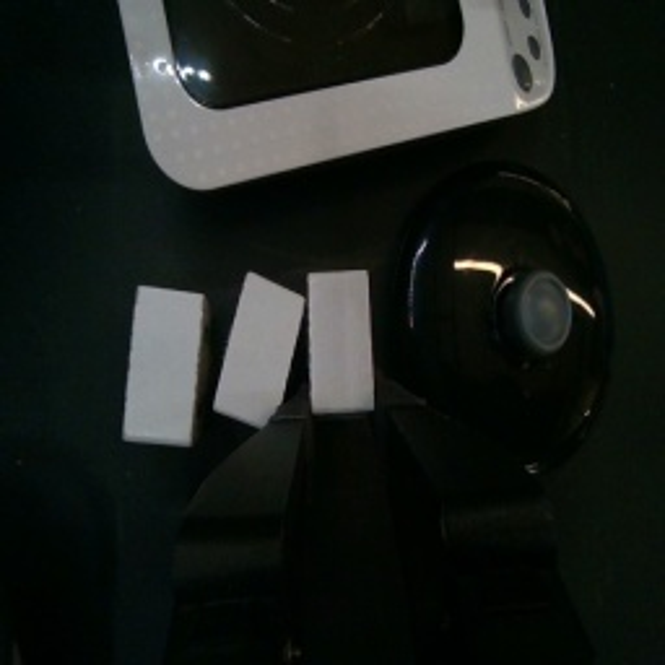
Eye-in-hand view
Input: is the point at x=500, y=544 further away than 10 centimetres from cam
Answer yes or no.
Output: No
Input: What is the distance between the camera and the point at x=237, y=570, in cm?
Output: 7.0 centimetres
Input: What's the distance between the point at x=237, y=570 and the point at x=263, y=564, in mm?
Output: 5 millimetres
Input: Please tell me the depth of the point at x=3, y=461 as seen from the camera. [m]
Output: 0.131 metres
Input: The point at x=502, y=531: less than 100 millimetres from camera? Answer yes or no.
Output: Yes
